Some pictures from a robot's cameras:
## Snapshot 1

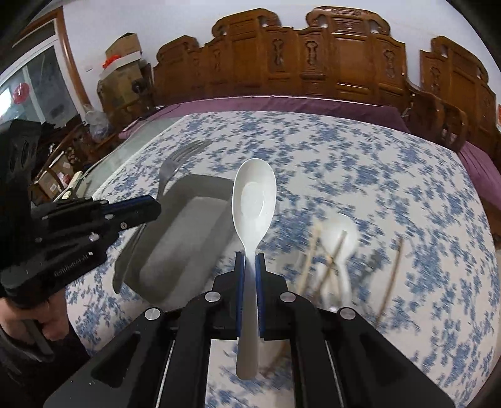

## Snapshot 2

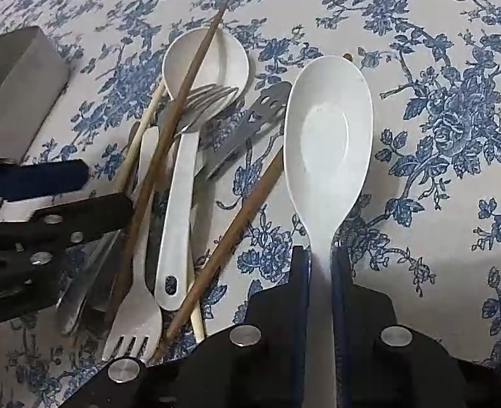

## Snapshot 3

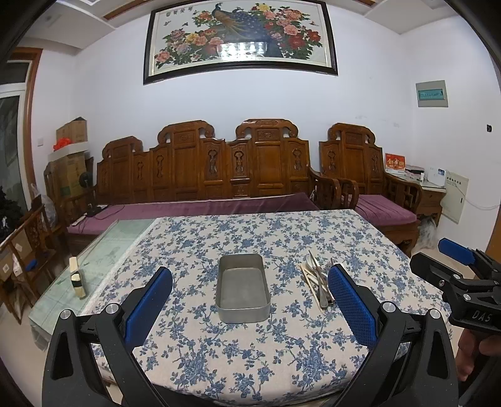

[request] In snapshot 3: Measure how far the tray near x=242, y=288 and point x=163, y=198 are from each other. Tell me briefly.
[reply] Roughly 53.2 in.
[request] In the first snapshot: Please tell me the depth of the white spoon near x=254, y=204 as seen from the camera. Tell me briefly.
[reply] 5.3 in or so.
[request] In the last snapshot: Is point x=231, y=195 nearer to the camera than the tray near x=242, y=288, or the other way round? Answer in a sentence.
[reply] That would be the tray near x=242, y=288.
